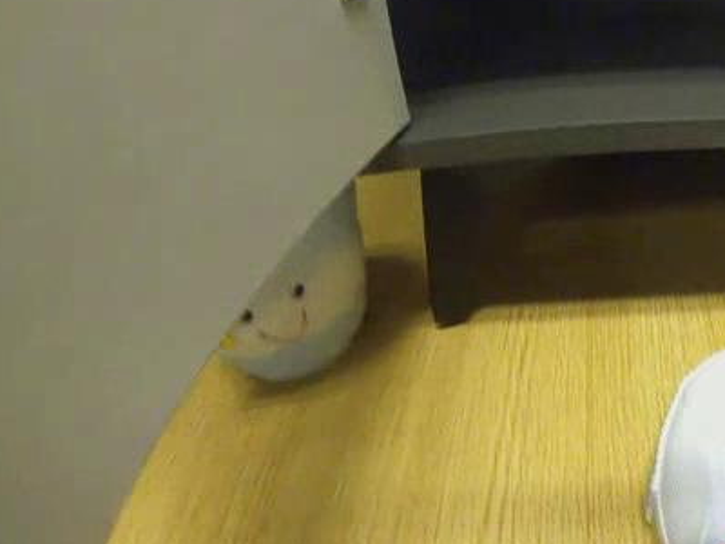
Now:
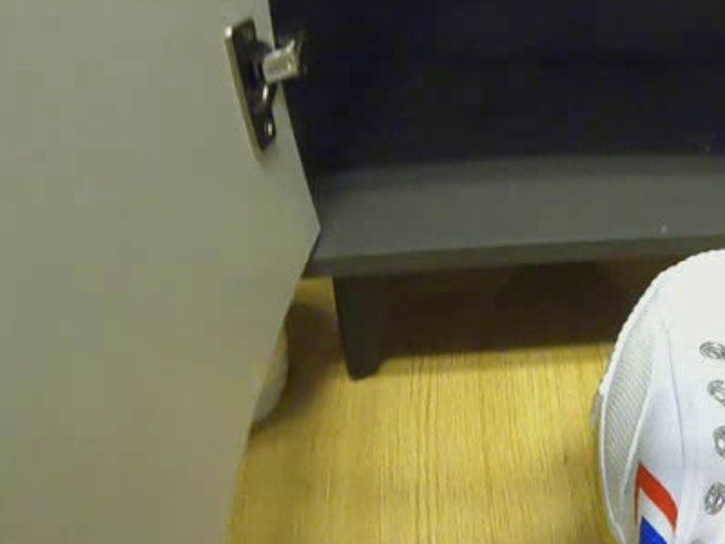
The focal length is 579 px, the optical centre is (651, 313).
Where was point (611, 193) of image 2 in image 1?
out of view
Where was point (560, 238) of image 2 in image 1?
[682, 128]
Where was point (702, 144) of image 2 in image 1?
out of view
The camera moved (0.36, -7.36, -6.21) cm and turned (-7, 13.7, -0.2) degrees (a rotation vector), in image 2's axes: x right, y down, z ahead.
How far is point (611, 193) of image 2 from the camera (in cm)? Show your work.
In image 1: out of view, so can't triangulate
Estimated depth ≈ 30.8 cm
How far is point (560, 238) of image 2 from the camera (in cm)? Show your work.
In image 1: (682, 128)
Lens distortion: too large to triangulate
Estimated depth ≈ 27.7 cm
